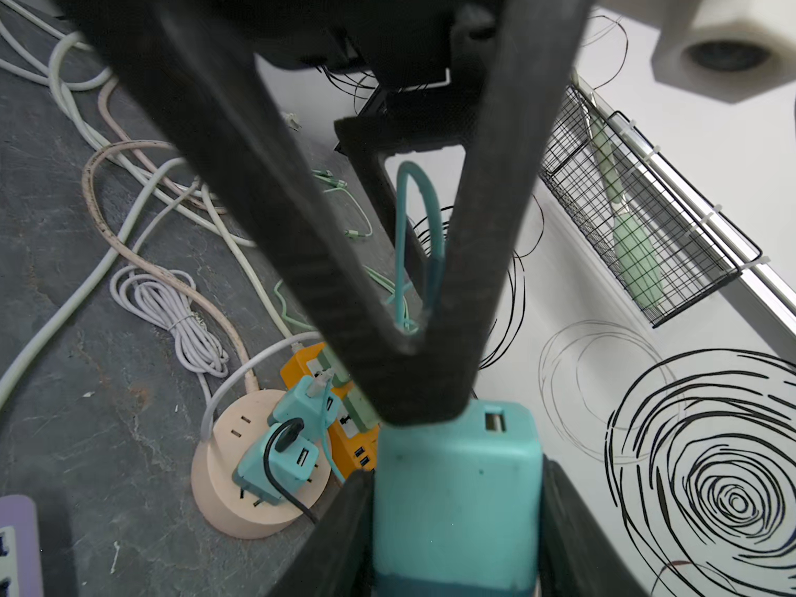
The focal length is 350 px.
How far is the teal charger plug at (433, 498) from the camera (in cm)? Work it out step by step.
Actual size ~ 3.8 cm
Opposite edges: (374, 498), (539, 498)
Size in the image = 539 - 374 = 165 px
Distance = focal length * actual size / size in the image = 350 * 3.8 / 165 = 8.1 cm
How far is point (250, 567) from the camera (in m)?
0.25
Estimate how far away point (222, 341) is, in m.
0.34
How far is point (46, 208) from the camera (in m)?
0.29
